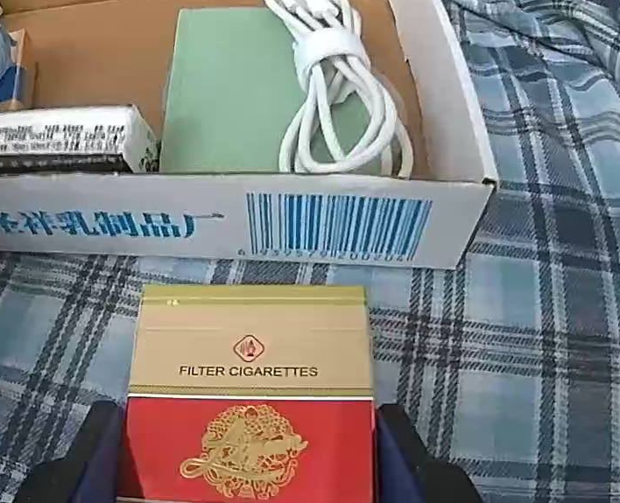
<question>Range to the spot at pixel (285,444)? Report lengths in millimetres.</question>
<answer>about 106 millimeters</answer>
<question>how far is the spot at pixel (75,52) from the spot at pixel (131,193) in real life
Report lengths in millimetres.</question>
<answer>about 145 millimeters</answer>
<question>Which would the camera see as farther away: the spot at pixel (165,62) or the spot at pixel (395,216)?</question>
<answer>the spot at pixel (165,62)</answer>
